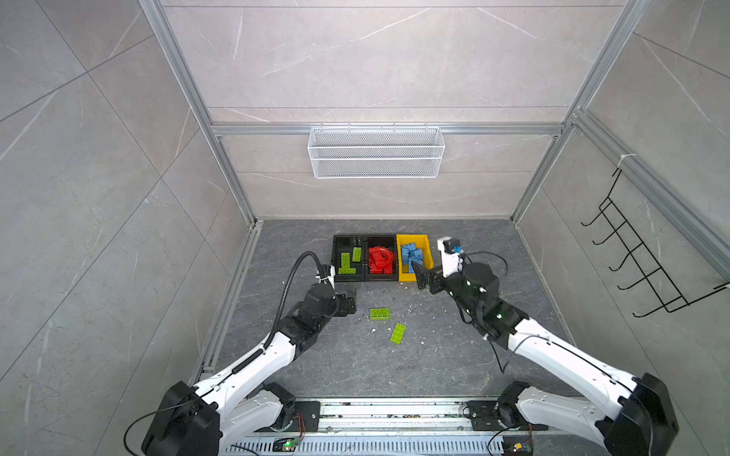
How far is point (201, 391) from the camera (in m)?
0.432
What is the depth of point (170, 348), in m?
0.786
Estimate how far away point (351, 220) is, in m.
1.231
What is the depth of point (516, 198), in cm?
120.3
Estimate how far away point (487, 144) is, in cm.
100.0
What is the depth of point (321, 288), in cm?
64.1
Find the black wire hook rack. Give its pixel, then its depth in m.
(608, 208), 0.786 m
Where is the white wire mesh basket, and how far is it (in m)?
(406, 157), 1.014 m
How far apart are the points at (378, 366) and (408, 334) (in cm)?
13.6
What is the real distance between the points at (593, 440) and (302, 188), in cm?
110.3
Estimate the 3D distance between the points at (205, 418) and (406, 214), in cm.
102.1
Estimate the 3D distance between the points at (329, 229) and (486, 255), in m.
0.661
